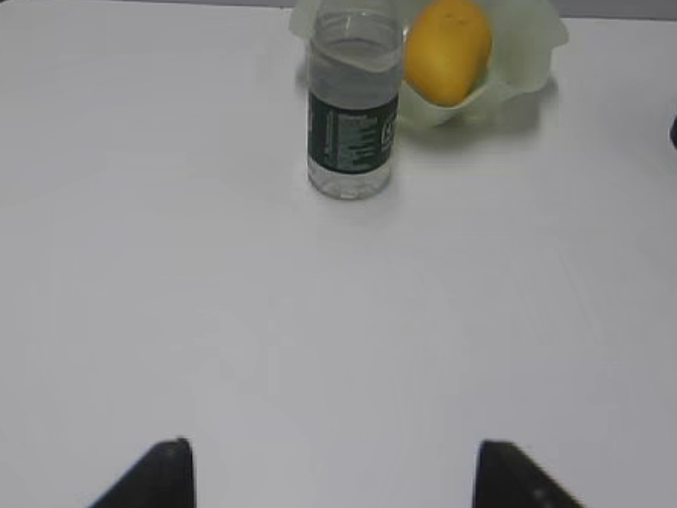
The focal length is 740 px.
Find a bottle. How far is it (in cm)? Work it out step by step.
Pixel: (358, 37)
Endpoints: (309, 77), (400, 78)
Apparent span = sqrt((400 - 309)^2 + (78 - 77)^2) = 91 px
True span ≈ 5.5 cm
Distance from the camera = focal length * true span / apparent span = 740 * 5.5 / 91 = 44.7 cm
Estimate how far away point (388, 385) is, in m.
0.414
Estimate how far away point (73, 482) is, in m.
0.370
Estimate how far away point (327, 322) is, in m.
0.444
